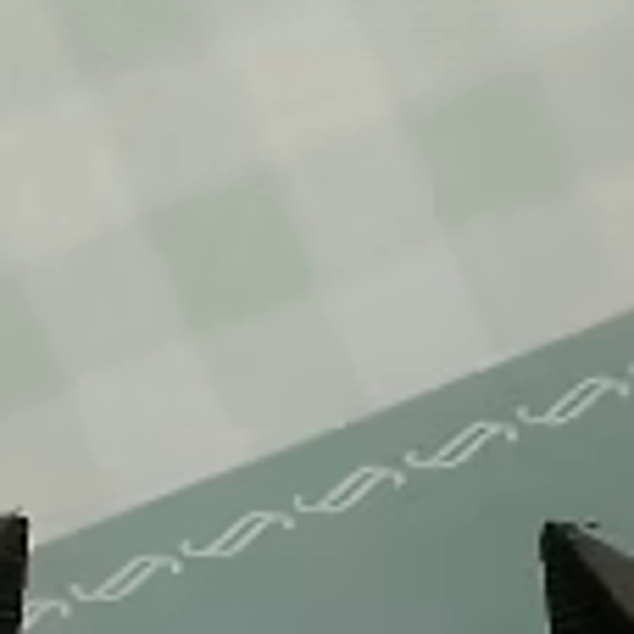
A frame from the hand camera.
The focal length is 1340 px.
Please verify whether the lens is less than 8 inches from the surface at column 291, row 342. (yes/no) No
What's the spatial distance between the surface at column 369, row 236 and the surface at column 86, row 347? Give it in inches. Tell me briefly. About 3.4 inches, straight-line.
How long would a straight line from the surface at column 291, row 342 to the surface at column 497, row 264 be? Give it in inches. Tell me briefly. Just about 2.4 inches.
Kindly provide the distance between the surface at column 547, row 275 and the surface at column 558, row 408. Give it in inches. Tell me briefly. Approximately 1.5 inches.
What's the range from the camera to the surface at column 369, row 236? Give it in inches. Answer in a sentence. I'd estimate 14.8 inches.
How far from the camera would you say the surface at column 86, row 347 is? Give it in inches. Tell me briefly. Maybe 14.8 inches.
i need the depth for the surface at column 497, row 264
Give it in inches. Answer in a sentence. It's roughly 14.9 inches from the lens.
